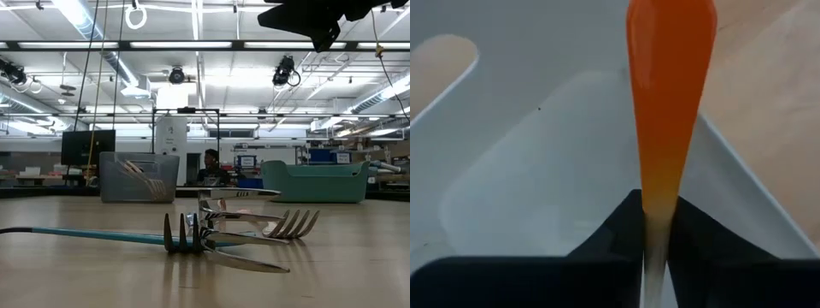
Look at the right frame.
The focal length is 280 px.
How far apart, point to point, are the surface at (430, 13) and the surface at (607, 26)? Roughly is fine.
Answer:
Straight line: 0.09 metres.
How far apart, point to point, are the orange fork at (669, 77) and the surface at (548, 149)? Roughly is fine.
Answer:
Straight line: 0.09 metres.
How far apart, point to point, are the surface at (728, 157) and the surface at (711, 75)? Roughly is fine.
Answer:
Straight line: 0.04 metres.
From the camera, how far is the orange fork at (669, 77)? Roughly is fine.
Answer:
It's roughly 0.07 metres from the lens.
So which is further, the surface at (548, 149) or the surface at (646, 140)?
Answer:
The surface at (548, 149) is more distant.
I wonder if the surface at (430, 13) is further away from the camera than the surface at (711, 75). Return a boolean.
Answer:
true
